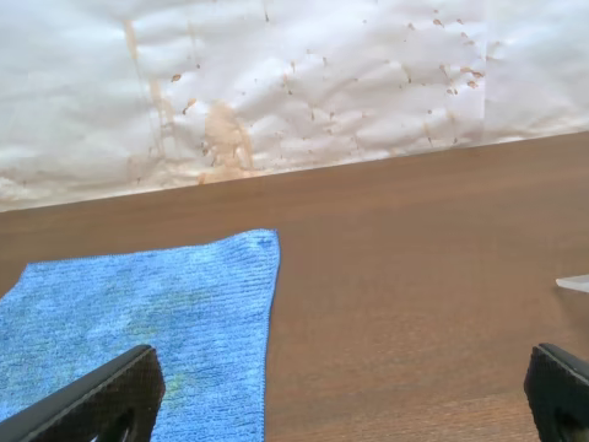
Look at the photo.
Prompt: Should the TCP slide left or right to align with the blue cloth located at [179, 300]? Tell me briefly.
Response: The blue cloth located at [179, 300]? left.

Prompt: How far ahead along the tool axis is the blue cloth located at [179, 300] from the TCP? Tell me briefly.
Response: Roughly 9.0in ahead of the tips.

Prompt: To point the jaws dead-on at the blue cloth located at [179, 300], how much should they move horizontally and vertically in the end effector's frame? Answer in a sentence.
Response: Shift 6.5in to the left and 6.5in down.

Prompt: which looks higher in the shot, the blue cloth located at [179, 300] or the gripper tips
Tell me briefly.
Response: In the shot, the blue cloth located at [179, 300] appears higher than the gripper tips.

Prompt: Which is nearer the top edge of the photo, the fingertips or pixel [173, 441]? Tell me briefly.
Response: The fingertips are closer to the top edge than pixel [173, 441].

